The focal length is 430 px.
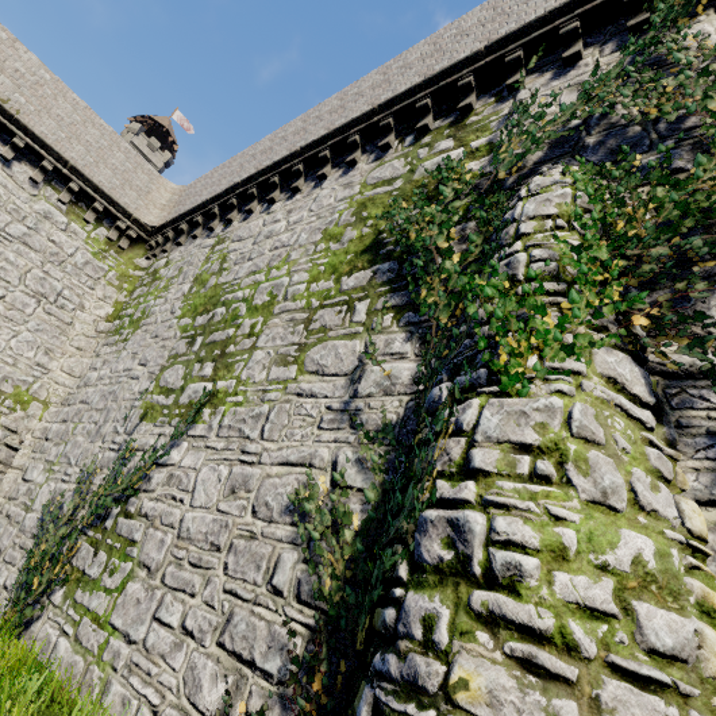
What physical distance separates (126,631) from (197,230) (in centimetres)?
1231

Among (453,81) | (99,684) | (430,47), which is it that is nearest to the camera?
(99,684)

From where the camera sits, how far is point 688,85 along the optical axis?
5.82m

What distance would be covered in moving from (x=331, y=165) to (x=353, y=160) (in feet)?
3.41

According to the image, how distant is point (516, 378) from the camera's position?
4161 millimetres

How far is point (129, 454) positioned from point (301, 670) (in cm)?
640

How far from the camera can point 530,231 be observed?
5641 mm

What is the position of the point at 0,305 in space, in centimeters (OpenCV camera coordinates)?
(-1169, -171, 1329)

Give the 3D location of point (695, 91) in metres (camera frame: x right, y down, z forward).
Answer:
(4.17, -3.33, 5.61)

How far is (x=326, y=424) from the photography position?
669 centimetres

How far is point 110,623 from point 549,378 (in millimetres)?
7746

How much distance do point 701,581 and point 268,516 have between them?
4.89 m

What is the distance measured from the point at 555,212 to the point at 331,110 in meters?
9.55

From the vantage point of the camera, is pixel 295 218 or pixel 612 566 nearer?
pixel 612 566

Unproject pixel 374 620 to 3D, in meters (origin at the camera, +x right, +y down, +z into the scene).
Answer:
(0.14, 2.46, 4.14)

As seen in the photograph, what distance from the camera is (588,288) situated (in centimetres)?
470

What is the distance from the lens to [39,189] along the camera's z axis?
14.5 metres

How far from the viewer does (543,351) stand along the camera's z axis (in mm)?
4334

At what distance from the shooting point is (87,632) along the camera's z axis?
7170 mm

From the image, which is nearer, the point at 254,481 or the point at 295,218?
the point at 254,481

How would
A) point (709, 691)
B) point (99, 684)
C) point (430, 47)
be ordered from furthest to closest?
point (430, 47) > point (99, 684) > point (709, 691)

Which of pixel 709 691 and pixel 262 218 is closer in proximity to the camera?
pixel 709 691

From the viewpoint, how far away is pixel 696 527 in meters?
3.64
